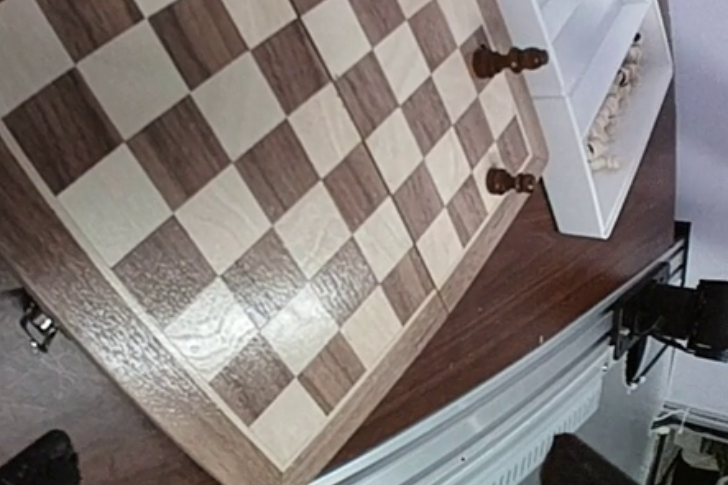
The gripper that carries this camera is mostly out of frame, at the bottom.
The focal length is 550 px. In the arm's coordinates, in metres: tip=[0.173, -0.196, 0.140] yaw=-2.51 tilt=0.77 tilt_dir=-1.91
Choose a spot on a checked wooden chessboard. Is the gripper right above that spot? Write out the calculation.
Checked wooden chessboard: at (171, 30)
Spot straight below the gripper: (115, 332)
Gap right in the image: about 0.020 m
Gap up in the image: about 0.105 m
Image right, in the arm's axes = (cos(yaw), sin(yaw)) = (cos(-2.51), sin(-2.51)) = (-0.807, -0.590)
Image up, in the arm's axes = (-sin(yaw), cos(yaw)) = (0.590, -0.807)
Move = gap right * image right + gap up * image up = 0.020 * (-0.807, -0.590) + 0.105 * (0.590, -0.807) = (0.046, -0.097) m
New position = tip + move = (0.173, -0.196) + (0.046, -0.097) = (0.219, -0.293) m
Length of the move = sqrt(0.046^2 + (-0.097)^2) = 0.107 m
Lined up (within 0.02 m)? 0.107 >= 0.02, so no
